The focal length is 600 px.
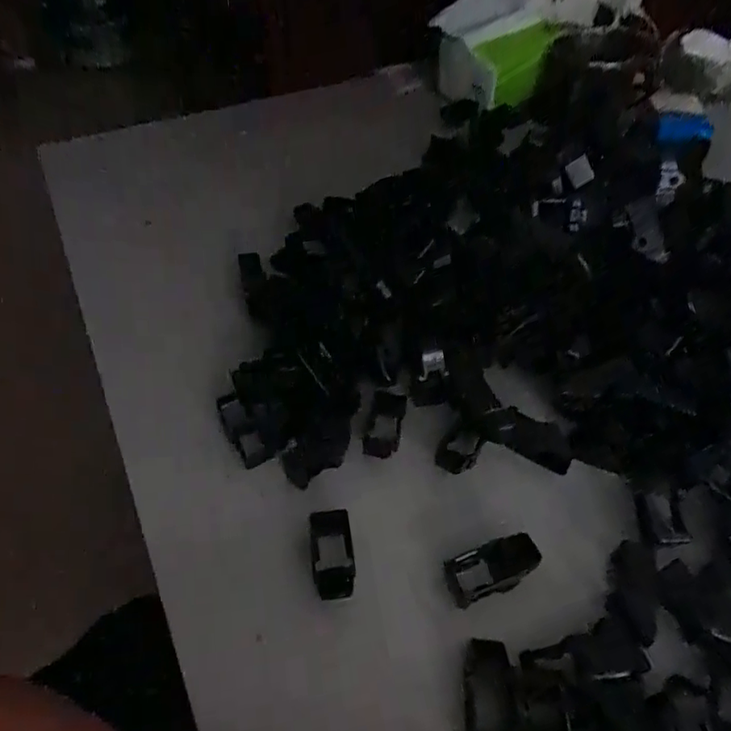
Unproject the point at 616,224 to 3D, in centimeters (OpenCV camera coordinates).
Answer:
(16.3, -9.1, 39.0)

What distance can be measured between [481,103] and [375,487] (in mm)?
464

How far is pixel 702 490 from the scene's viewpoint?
338mm

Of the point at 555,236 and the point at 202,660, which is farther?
the point at 555,236

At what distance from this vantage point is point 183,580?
33.4cm

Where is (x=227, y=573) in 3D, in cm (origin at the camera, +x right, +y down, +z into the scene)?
(-7.7, 11.5, 33.5)

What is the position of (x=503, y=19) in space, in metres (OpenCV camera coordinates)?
(0.142, -0.355, 0.619)

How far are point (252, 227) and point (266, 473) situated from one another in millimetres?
332

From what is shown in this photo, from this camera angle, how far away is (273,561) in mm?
336

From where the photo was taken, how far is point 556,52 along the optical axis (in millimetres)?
641

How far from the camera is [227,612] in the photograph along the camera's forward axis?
32.3cm

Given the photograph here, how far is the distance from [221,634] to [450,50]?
56.8cm

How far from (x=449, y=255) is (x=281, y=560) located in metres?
0.230

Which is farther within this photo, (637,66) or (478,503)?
(637,66)

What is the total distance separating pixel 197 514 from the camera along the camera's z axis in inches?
14.02

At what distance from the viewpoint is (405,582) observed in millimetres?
326

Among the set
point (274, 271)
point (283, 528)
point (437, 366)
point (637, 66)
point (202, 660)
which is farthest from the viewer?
point (637, 66)

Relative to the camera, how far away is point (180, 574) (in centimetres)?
33.6

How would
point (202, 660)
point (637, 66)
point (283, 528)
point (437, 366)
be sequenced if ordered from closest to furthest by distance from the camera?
point (202, 660), point (283, 528), point (437, 366), point (637, 66)

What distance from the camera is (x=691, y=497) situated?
33.6cm

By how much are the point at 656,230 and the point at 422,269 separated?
155 millimetres

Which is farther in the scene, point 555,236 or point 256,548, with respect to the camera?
point 555,236

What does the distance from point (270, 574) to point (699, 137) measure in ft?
1.830
